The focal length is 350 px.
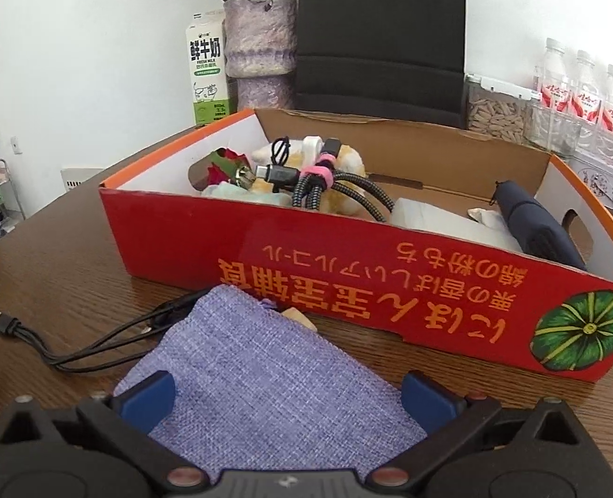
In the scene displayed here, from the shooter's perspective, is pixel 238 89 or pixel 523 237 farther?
pixel 238 89

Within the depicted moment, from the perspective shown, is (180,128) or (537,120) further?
(180,128)

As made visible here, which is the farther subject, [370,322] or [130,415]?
[370,322]

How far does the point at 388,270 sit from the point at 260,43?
495 mm

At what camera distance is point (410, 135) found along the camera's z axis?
33.2cm

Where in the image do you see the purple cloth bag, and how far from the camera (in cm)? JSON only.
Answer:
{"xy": [260, 375], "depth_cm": 14.6}

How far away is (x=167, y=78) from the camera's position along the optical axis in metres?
0.720

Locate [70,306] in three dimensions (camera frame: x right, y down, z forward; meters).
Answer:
(-0.170, 0.037, 0.207)

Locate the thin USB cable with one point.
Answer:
(56, 359)

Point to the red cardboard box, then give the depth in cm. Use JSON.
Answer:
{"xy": [382, 281], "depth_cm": 15.9}

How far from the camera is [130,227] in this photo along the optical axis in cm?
19.8

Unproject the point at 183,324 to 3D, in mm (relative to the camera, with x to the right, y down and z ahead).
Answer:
(-60, 36, 161)

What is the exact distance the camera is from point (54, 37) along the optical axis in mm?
743

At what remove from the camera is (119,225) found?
20.2 centimetres

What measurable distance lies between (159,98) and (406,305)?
2.717ft

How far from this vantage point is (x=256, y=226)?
6.48 inches

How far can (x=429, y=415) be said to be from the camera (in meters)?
0.100

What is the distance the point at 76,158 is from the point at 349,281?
1.202 meters

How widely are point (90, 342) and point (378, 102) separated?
0.484 meters

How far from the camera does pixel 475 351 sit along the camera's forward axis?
0.164m
